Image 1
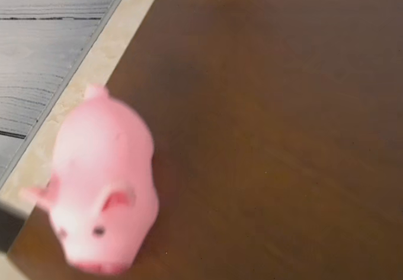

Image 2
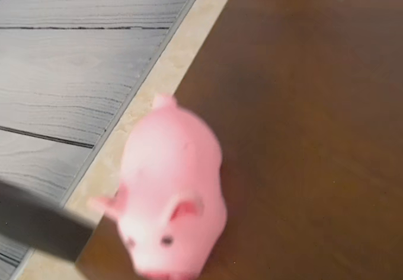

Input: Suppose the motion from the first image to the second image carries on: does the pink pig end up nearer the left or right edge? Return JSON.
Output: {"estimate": "right"}
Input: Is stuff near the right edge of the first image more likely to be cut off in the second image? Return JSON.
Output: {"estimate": "yes"}
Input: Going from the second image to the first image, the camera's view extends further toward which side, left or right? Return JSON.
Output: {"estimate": "right"}
